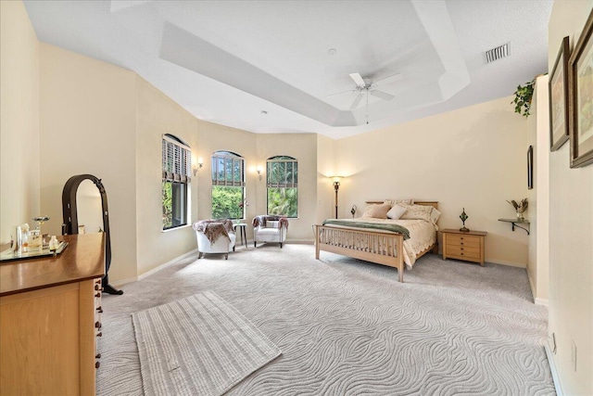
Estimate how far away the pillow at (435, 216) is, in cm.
483.6
